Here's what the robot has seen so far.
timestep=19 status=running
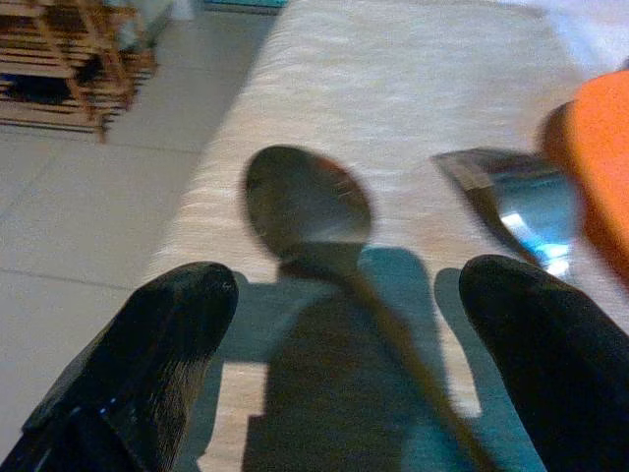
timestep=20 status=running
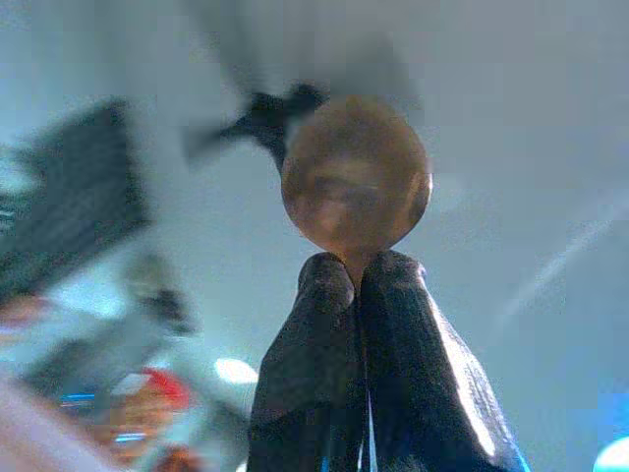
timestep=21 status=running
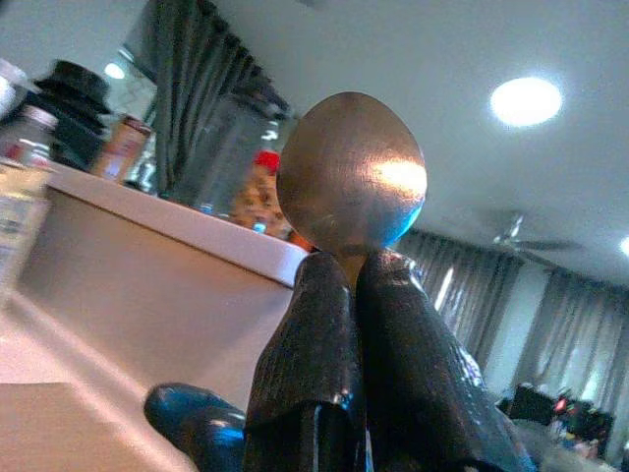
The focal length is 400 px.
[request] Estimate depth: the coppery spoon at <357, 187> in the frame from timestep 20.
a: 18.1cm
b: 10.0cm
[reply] b: 10.0cm
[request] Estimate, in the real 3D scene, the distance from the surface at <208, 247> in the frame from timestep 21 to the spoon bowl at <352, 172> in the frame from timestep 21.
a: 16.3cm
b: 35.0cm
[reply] b: 35.0cm
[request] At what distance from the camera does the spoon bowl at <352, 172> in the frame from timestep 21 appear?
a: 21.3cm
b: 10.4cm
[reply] b: 10.4cm
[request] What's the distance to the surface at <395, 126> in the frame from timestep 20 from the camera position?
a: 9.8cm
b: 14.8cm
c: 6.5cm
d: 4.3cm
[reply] a: 9.8cm
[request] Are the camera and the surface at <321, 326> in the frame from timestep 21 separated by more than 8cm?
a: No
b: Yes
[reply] a: No
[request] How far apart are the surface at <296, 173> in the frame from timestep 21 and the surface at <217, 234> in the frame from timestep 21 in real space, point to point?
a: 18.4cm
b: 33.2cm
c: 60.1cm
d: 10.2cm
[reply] b: 33.2cm
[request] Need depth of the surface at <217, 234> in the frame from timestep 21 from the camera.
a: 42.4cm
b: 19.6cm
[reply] a: 42.4cm
